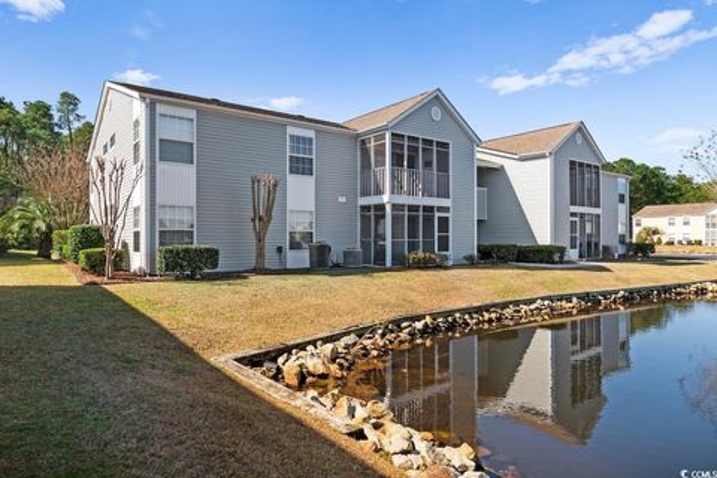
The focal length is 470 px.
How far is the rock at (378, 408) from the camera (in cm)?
666.4
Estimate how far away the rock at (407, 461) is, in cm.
498.8
